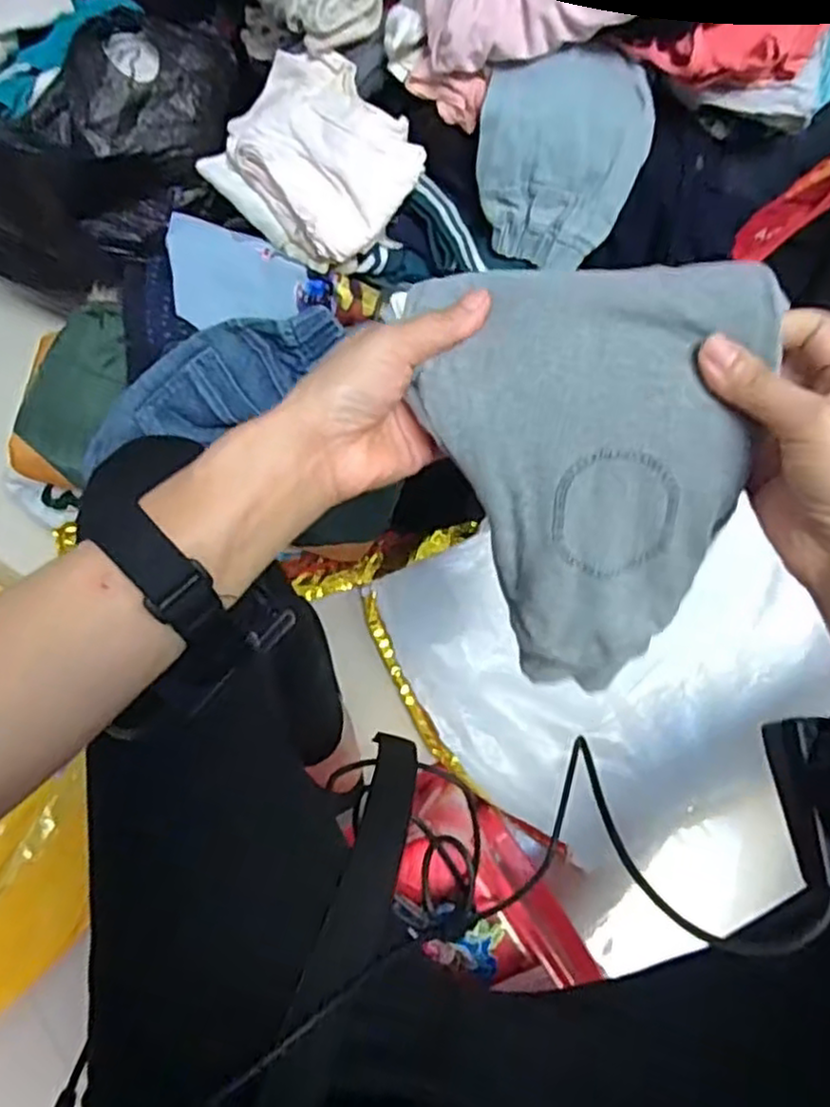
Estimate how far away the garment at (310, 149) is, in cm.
68.3
